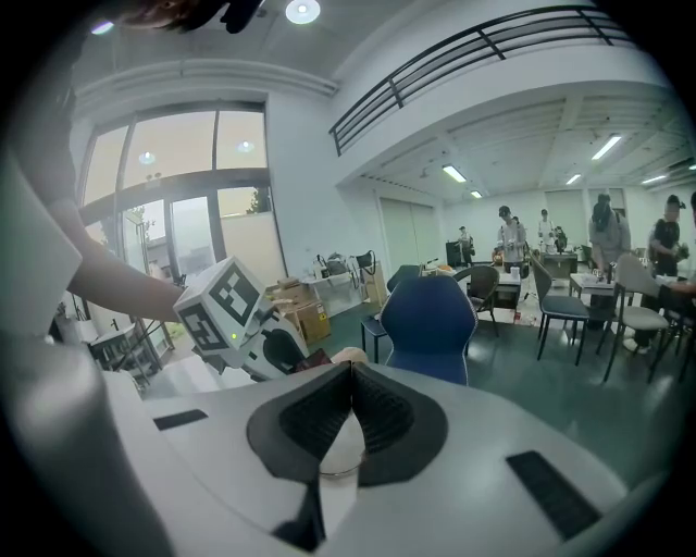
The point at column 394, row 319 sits 0.86 m from the camera.
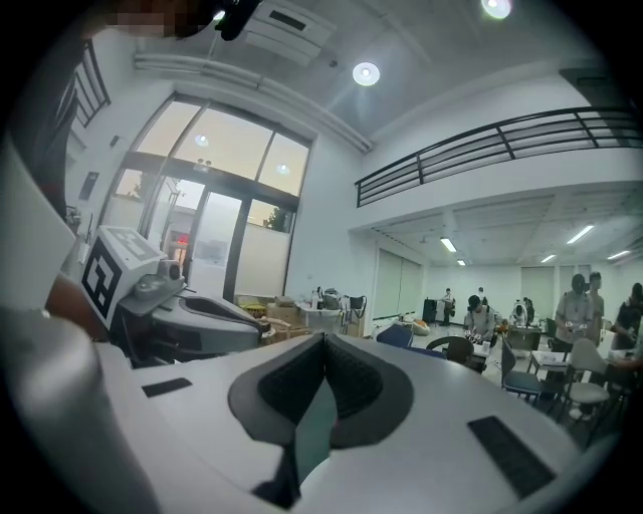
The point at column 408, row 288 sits 6.30 m from the camera.
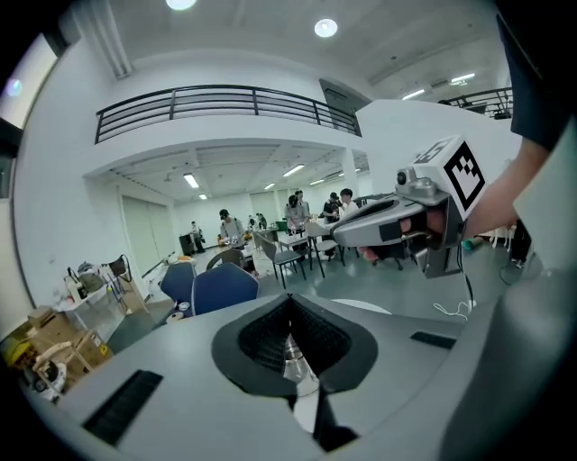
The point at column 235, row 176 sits 5.10 m from the camera.
